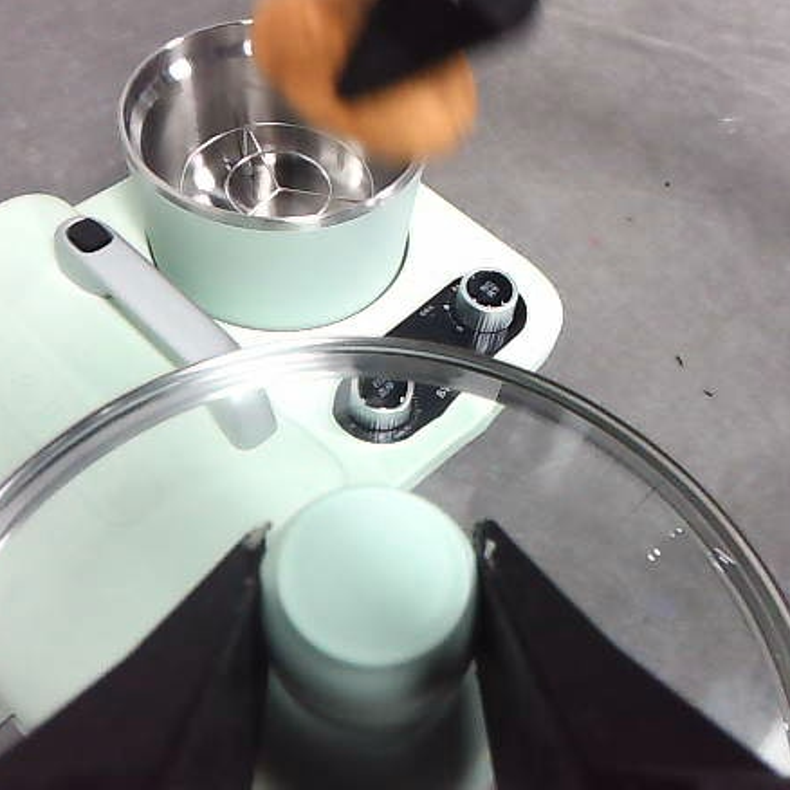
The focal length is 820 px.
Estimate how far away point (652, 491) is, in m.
0.17
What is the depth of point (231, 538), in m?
0.35
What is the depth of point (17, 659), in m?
0.31
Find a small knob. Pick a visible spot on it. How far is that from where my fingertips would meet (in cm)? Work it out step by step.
Where the fingertips would meet: pixel (377, 554), depth ≈ 12.3 cm
Small knob: pixel (487, 293), depth ≈ 45.1 cm
Forward = object depth - fingertip depth = 45.1 - 12.3 = 32.8 cm
Right of the fingertips ≈ 6.3 cm
Down from the fingertips ≈ -6.5 cm
Distance = √(forward² + right² + down²) = √(32.8² + 6.3² + (-6.5)²) = 34.0 cm
